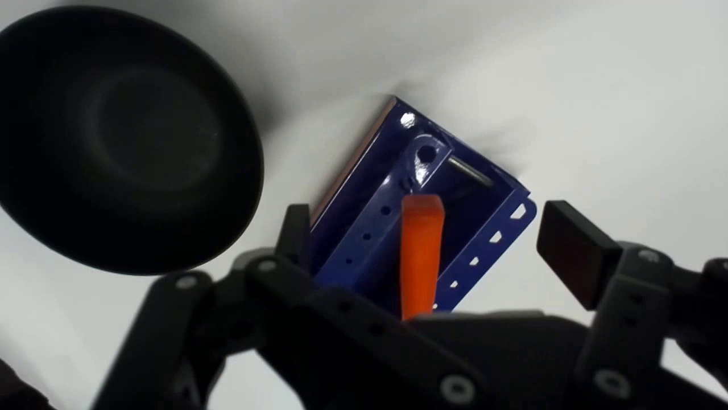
Find the depth of pixel [373, 177]. (Unit: meters)
0.306
Find the depth of pixel [39, 20]. (Unit: meters)
0.238
Find the depth of pixel [210, 32]. (Unit: meters)
0.306
Find the depth of pixel [162, 362]. (Unit: meters)
0.078
Find the depth of pixel [451, 214]. (Unit: meters)
0.327
Find the depth of pixel [391, 259]. (Unit: meters)
0.318
From this vantage point, how far off is pixel [444, 66]? (Unit: meters)
0.309
